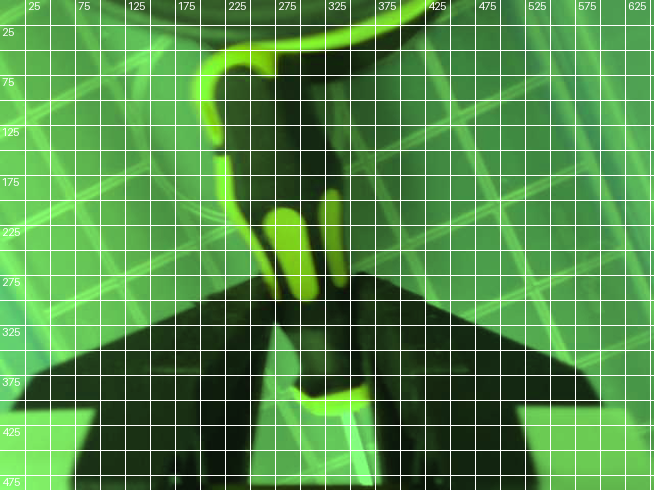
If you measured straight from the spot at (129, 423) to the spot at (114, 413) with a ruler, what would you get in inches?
roughly 0.1 inches
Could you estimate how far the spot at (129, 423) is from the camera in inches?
roughly 3.1 inches
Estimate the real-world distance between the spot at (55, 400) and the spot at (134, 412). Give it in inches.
roughly 0.4 inches
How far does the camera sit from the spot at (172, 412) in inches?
roughly 3.1 inches
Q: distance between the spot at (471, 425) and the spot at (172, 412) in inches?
roughly 1.4 inches
